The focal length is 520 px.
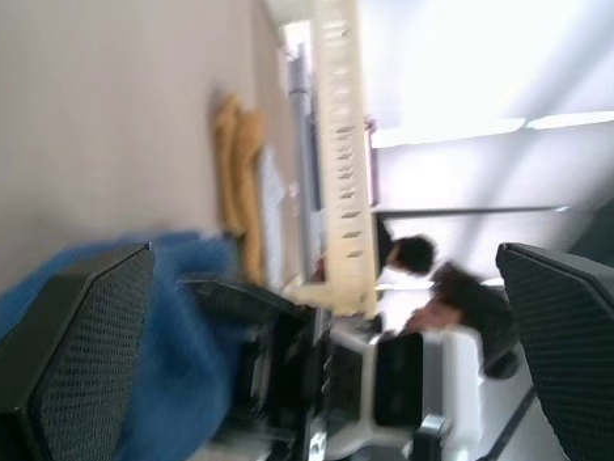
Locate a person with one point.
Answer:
(436, 295)

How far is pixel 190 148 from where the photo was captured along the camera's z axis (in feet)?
0.94

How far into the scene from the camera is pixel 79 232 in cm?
16.4

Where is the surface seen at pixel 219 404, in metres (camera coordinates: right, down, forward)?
(-0.033, 0.065, 0.192)

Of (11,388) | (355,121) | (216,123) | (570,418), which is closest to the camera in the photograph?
(11,388)

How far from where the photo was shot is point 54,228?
151 millimetres

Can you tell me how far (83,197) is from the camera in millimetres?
168

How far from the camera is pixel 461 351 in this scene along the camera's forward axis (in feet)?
0.72

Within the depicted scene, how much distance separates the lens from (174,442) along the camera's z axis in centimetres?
16.7

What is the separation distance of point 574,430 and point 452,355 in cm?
14.1

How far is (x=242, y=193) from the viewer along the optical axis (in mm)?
344

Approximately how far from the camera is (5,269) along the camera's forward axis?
0.421 feet

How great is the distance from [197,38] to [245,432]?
0.755ft

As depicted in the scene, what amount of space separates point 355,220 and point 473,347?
294mm

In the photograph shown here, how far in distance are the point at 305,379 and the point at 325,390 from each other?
1.1 centimetres

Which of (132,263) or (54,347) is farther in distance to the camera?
(132,263)

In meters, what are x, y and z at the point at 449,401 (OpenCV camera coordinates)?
(0.058, 0.069, 0.212)

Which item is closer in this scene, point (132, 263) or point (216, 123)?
point (132, 263)
